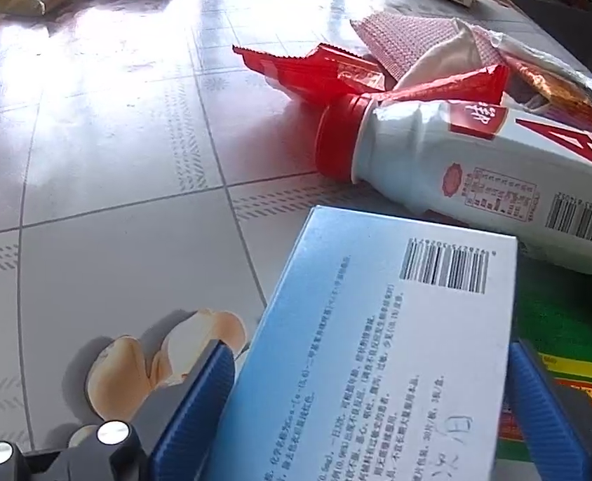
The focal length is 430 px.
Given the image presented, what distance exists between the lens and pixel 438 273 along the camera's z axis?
0.385 ft

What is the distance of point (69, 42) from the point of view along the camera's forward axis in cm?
26.8

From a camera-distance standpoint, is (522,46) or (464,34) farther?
(522,46)

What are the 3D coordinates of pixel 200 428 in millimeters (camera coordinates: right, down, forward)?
(-23, 41, 89)

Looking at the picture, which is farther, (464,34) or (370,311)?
(464,34)

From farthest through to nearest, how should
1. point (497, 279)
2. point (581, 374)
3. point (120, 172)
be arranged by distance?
point (120, 172), point (581, 374), point (497, 279)

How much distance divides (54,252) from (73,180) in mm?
42

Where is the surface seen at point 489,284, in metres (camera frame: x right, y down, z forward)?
(0.054, 0.012, 0.112)

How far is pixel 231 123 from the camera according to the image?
22.8 centimetres

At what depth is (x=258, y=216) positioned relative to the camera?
19.2 cm

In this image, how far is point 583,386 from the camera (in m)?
0.133

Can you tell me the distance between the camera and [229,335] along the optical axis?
15.7 cm

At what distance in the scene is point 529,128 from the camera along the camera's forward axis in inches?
6.17

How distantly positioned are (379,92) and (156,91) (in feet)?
0.431

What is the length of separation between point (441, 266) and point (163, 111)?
0.587ft

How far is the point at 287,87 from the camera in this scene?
0.211 metres

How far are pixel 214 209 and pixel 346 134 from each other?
6.7 centimetres
